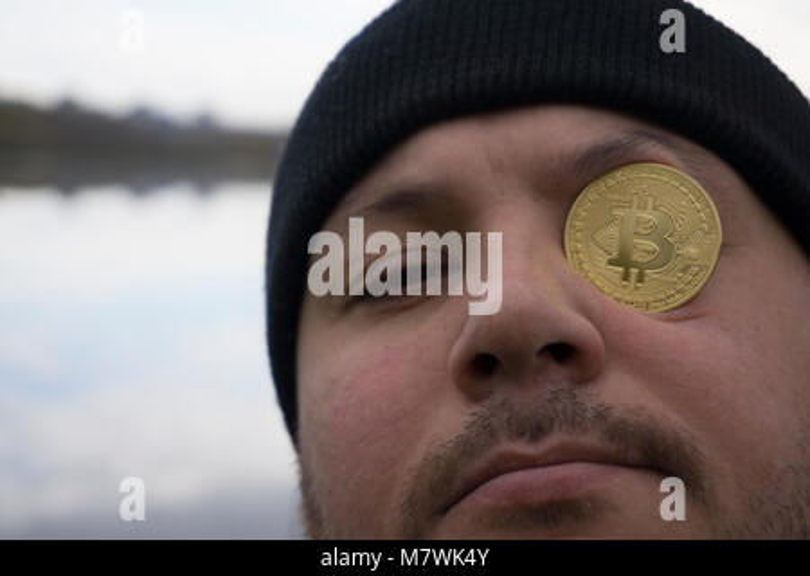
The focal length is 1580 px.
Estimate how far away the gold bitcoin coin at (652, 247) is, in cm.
38.0
